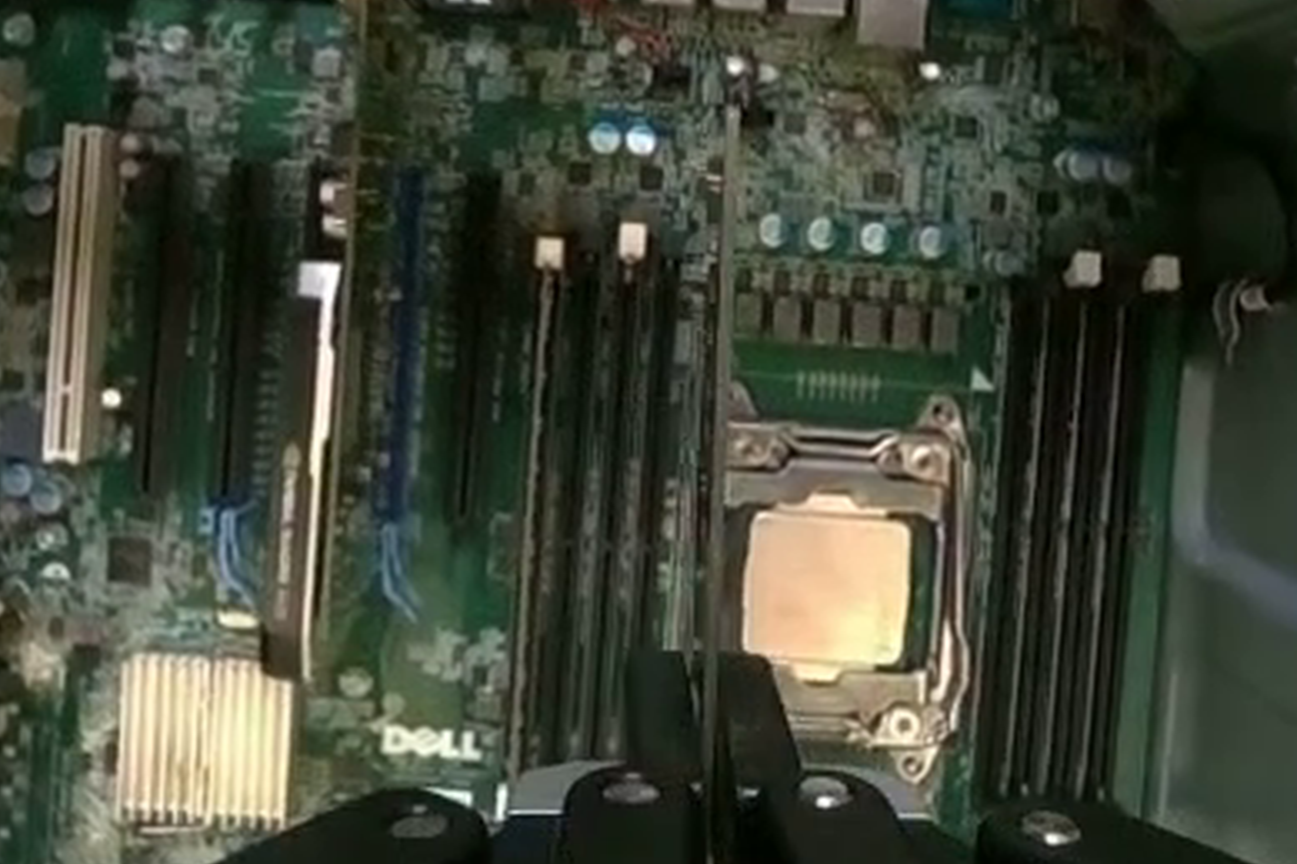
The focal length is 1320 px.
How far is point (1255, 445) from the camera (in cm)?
31.5
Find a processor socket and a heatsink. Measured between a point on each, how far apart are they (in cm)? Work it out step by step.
Processor socket: at (835, 582), depth: about 34.1 cm
Heatsink: at (205, 735), depth: about 33.9 cm
Difference in the image plane: about 16.8 cm
Depth difference = 34.1 - 33.9 = 0.2 cm
Distance = sqrt(difference in the image plane^2 + depth difference^2) = sqrt(16.8^2 + 0.2^2) = 16.8 cm
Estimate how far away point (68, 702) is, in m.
0.345
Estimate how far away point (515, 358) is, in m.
0.345
